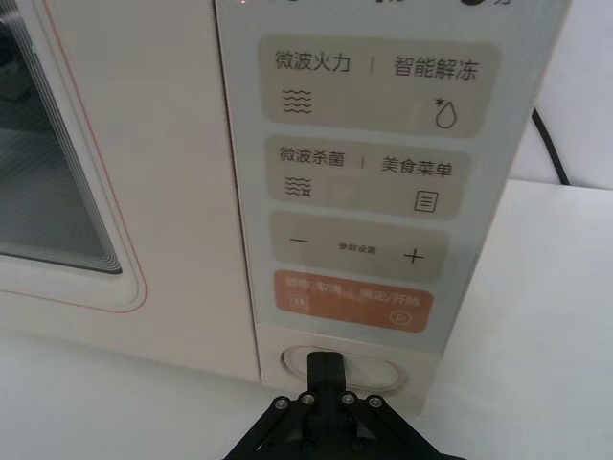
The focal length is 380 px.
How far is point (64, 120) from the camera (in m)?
0.121
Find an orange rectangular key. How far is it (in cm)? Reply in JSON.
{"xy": [350, 302], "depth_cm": 14.2}
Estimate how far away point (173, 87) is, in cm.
10.6
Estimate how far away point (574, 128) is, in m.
0.358
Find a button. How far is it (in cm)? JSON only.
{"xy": [372, 373], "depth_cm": 16.8}
